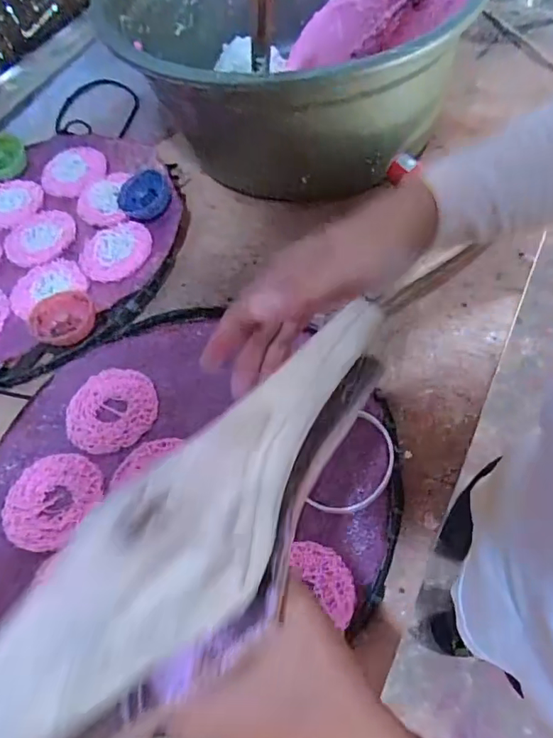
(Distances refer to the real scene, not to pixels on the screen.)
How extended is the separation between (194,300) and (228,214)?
130 millimetres

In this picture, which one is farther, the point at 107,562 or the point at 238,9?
the point at 238,9

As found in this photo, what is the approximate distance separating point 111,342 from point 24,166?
0.328m

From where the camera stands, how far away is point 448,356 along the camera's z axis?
46.1cm

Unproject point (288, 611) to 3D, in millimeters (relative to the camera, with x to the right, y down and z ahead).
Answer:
(8, 100, 205)

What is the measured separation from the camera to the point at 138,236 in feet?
1.966

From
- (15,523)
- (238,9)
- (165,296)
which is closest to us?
(15,523)

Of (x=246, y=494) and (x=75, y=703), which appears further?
(x=246, y=494)

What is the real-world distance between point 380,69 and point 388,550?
419 mm

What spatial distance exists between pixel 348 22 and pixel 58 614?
664 millimetres

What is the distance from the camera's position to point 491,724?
100.6cm

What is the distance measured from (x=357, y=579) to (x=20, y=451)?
1.052 feet

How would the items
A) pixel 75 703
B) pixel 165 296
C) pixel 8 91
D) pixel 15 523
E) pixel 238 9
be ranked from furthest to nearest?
pixel 8 91 → pixel 238 9 → pixel 165 296 → pixel 15 523 → pixel 75 703

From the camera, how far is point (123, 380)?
506 millimetres

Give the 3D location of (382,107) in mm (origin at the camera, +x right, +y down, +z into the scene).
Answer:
(115, -267, 503)

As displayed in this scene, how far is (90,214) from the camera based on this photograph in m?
0.636

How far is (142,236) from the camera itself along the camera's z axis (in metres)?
0.599

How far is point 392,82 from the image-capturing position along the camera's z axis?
47.2 cm

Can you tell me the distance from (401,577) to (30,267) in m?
0.517

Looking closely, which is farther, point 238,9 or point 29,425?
point 238,9

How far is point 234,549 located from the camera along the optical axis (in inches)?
6.61

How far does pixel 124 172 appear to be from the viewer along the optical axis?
0.666 metres

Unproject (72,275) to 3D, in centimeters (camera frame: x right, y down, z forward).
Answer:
(-21.2, -10.1, 59.7)
